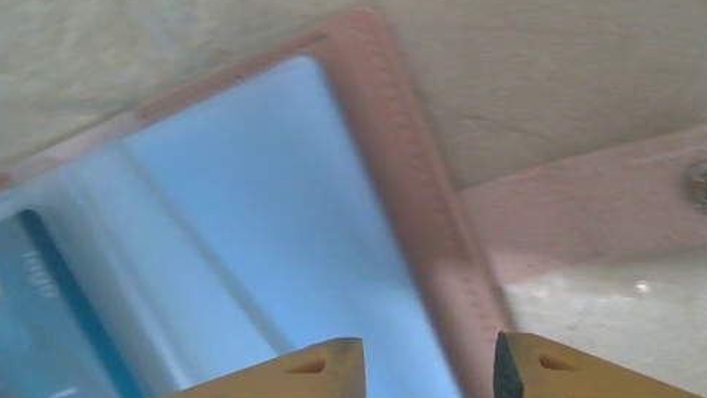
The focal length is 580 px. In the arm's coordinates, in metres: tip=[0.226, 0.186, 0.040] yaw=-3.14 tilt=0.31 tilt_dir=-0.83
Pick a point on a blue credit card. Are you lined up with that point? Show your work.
Blue credit card: at (44, 373)
Where the gripper would land: (463, 281)
Error right in the picture ≈ -0.105 m
Error up in the picture ≈ -0.034 m
Picture right, in the arm's axes = (cos(yaw), sin(yaw)) = (cos(-3.14), sin(-3.14)) = (-1.000, -0.002)
Picture up, in the arm's axes = (-sin(yaw), cos(yaw)) = (0.002, -1.000)
Move = error right * picture right + error up * picture up = -0.105 * (-1.000, -0.002) + (-0.034) * (0.002, -1.000) = (0.105, 0.034) m
Goal = tip + move = (0.226, 0.186) + (0.105, 0.034) = (0.331, 0.220) m
Length of the move = sqrt(0.105^2 + 0.034^2) = 0.110 m
Lined up (within 0.02 m)? 0.110 >= 0.02, so no
